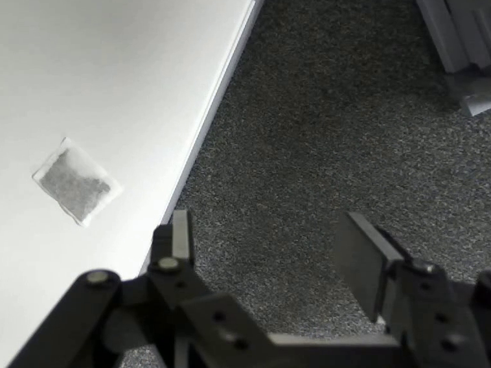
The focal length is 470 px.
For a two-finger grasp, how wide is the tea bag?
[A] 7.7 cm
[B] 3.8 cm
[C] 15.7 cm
A

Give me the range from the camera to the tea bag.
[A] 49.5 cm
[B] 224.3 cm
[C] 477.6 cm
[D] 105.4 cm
A

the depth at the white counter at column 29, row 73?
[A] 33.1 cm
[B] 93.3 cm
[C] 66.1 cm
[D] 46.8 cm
D

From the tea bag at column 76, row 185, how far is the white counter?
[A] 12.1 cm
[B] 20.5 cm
A

